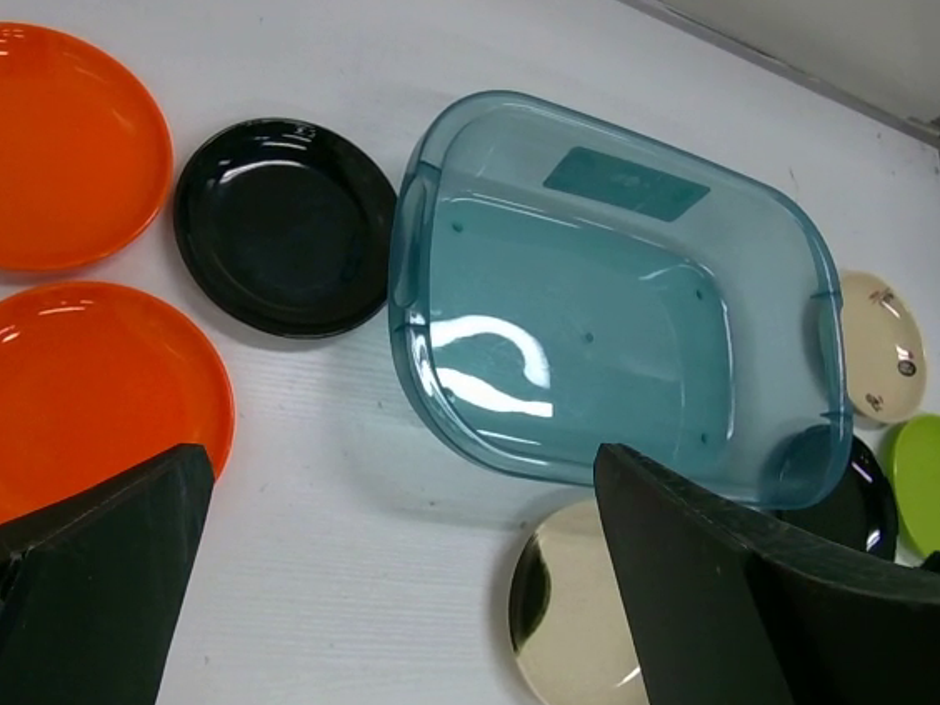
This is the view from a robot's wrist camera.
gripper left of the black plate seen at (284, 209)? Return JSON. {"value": false}
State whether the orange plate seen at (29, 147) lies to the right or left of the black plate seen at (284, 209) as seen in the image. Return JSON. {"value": "left"}
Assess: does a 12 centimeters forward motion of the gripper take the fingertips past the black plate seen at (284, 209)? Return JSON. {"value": false}
